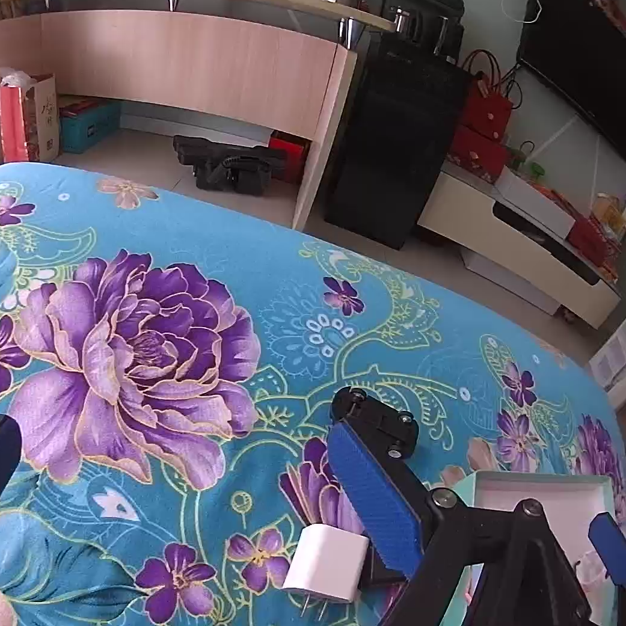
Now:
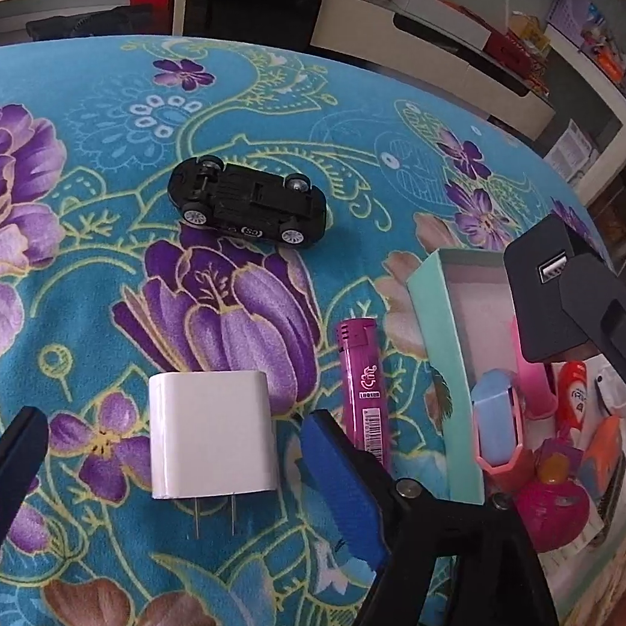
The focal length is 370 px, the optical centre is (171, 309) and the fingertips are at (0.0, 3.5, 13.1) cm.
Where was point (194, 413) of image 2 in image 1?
[325, 549]
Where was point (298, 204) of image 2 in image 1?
[403, 433]
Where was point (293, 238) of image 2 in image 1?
[395, 455]
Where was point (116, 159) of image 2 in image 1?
[295, 367]
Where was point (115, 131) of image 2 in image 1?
[296, 341]
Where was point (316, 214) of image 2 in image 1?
[412, 441]
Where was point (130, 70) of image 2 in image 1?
[306, 281]
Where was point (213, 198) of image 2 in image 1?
[356, 421]
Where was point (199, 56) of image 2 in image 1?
[355, 280]
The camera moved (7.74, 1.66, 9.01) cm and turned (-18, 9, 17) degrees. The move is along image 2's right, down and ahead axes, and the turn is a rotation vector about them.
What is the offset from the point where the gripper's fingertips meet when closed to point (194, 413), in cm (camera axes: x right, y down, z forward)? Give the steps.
In image 1: (325, 549)
Lens distortion: too large to triangulate
Estimated depth ≈ 11.5 cm
Right of the camera = (x - centre x) × depth / focal length = (194 - 171) × 11.5 / 370 = 0.7 cm
Down from the camera = (y - centre y) × depth / focal length = (413 - 309) × 11.5 / 370 = 3.2 cm
Offset = (right, down, depth) - fingertips = (0.7, 3.2, 11.5) - (0.0, 3.5, 13.1) = (0.7, -0.3, -1.6) cm
Would closing now pinch that exact spot? yes
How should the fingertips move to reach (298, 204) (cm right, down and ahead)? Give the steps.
In image 1: (403, 433)
Lens distortion: too large to triangulate
Estimated depth ≈ 15.5 cm
Right of the camera ≈ 5.7 cm
Down from the camera ≈ -4.8 cm
Offset = (right, down, depth) - fingertips = (5.7, -4.8, 15.5) - (0.0, 3.5, 13.1) = (5.7, -8.3, 2.4) cm
Would closing now pinch that exact spot? no
